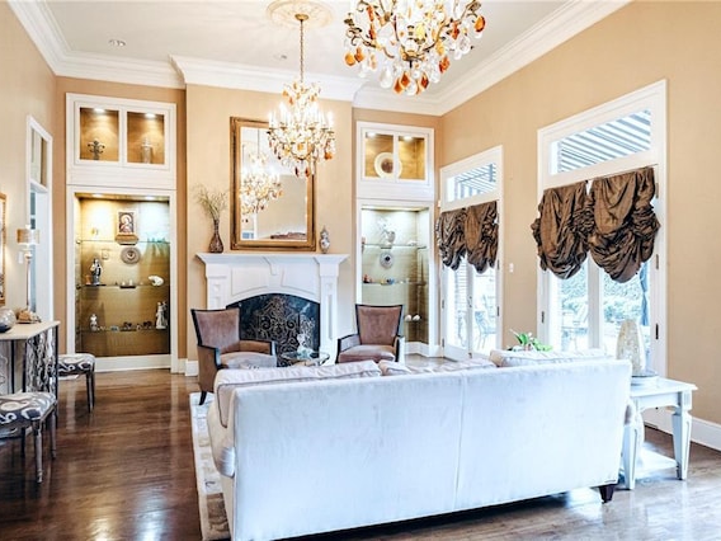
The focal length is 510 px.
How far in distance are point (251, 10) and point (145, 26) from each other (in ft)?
4.37

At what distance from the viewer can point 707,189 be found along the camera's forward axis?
385 cm

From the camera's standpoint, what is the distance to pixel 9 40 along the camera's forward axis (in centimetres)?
466

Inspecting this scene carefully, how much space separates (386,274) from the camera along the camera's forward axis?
8.31 m

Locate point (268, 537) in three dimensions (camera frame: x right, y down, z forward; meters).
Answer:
(-0.43, 1.24, 2.36)

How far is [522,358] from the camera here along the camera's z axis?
287 centimetres

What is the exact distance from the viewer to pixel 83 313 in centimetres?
717

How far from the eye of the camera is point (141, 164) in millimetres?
6894

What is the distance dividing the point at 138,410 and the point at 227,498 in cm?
297

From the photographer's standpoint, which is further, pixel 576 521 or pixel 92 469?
pixel 92 469

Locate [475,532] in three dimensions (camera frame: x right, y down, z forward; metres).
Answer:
(0.60, 1.37, 2.64)

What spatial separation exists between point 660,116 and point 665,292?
4.89 ft

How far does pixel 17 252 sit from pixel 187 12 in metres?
2.94

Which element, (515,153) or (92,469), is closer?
(92,469)

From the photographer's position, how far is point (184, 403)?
5344mm

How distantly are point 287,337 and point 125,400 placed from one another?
7.35ft

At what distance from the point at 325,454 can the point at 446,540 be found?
2.62ft

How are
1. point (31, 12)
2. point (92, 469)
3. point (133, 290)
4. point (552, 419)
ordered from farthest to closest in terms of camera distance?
point (133, 290) > point (31, 12) > point (92, 469) > point (552, 419)

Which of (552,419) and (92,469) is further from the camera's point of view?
(92,469)

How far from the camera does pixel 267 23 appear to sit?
553 cm

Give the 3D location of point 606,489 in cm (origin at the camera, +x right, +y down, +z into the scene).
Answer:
(145, 129, 296)

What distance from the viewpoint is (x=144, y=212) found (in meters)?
7.37

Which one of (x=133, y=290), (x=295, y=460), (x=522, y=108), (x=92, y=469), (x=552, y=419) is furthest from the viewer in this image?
(x=133, y=290)
